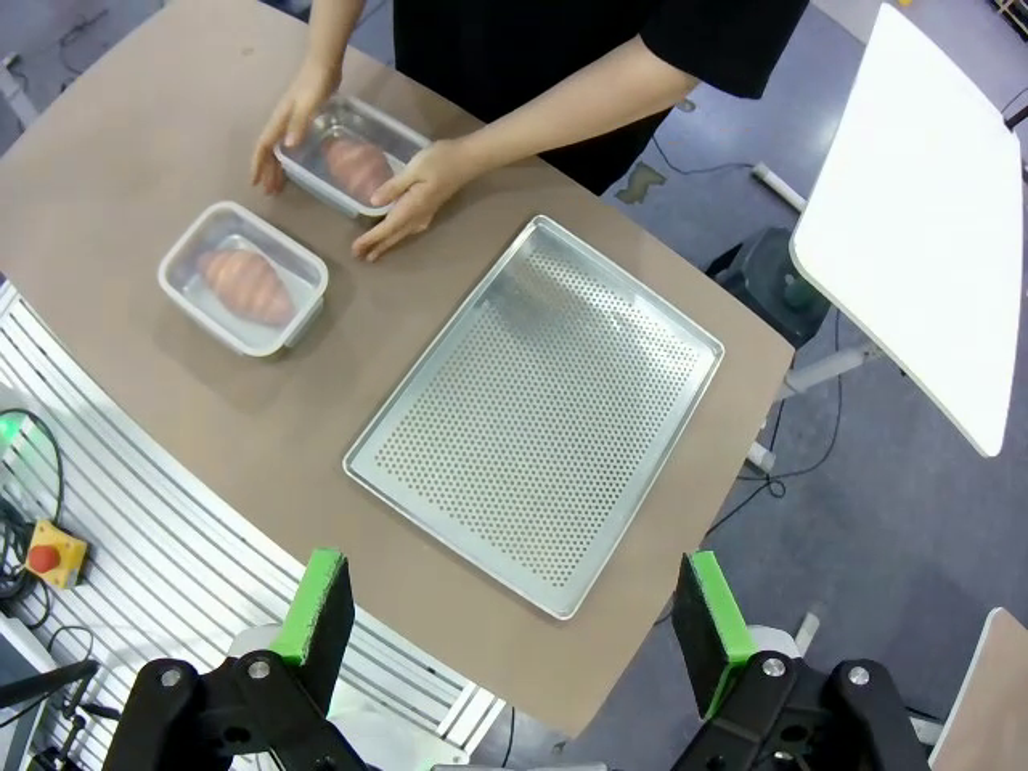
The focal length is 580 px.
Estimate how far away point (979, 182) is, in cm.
100.8
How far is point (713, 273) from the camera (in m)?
1.673
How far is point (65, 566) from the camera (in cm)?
59.1
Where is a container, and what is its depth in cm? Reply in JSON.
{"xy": [227, 225], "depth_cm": 62.8}
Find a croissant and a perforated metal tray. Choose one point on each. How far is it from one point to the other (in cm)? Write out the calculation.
Croissant: pixel (241, 277), depth ≈ 60.9 cm
Perforated metal tray: pixel (522, 442), depth ≈ 66.4 cm
Offset across the image ≈ 37.5 cm
Depth offset = 66.4 - 60.9 = 5.5 cm
Distance = √(offset across the image² + depth offset²) = √(37.5² + 5.5²) = 37.9 cm
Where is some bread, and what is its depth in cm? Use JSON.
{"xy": [358, 167], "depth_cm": 66.4}
